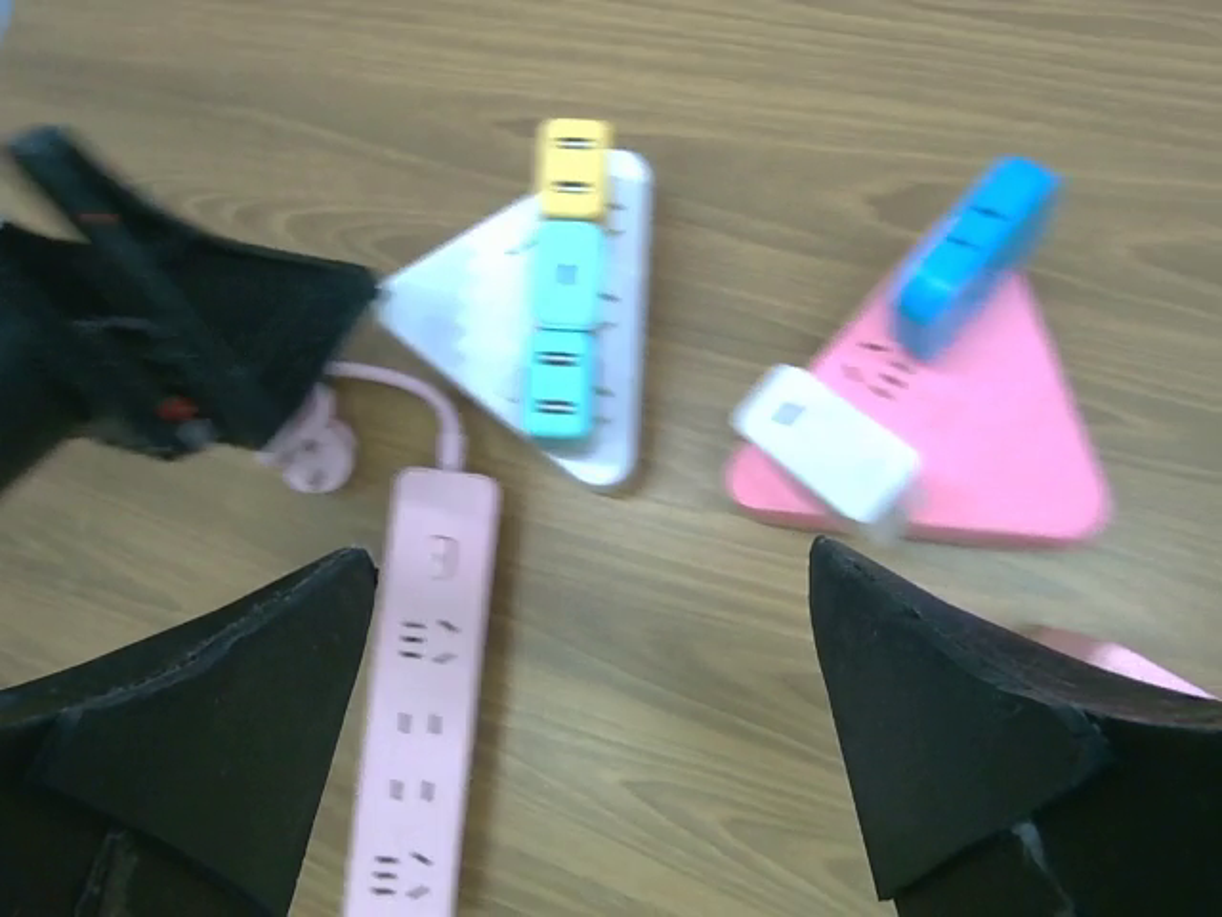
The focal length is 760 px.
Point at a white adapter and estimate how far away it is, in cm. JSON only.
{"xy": [825, 446], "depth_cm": 23.8}
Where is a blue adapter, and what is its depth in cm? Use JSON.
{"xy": [974, 237], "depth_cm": 23.6}
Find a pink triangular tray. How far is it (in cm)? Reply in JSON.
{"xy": [974, 430], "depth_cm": 27.7}
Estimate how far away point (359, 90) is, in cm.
40.3
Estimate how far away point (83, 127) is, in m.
0.440
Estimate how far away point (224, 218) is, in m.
0.411
